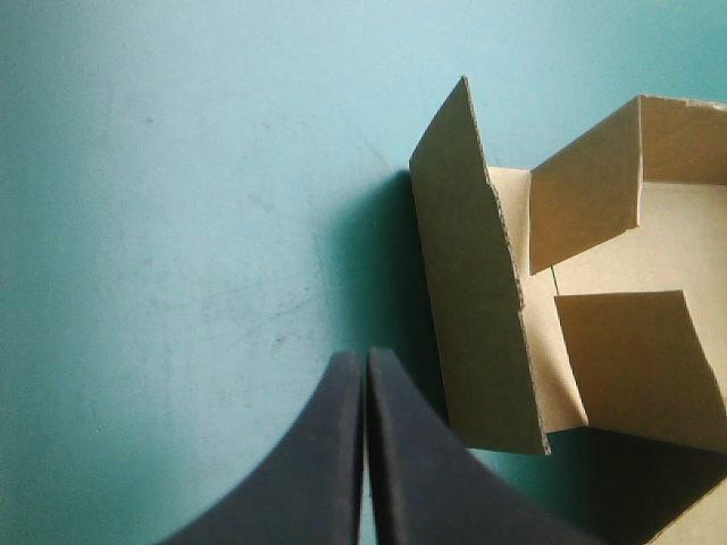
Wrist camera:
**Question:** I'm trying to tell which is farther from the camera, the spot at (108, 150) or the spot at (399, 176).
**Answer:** the spot at (399, 176)

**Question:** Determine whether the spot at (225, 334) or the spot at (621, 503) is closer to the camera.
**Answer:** the spot at (225, 334)

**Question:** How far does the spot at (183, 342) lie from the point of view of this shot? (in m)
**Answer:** 0.287 metres

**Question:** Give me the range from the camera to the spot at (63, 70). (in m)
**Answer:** 0.311 metres

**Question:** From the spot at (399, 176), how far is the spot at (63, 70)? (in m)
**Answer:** 0.208 metres

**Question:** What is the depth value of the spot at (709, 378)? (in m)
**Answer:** 0.278 metres

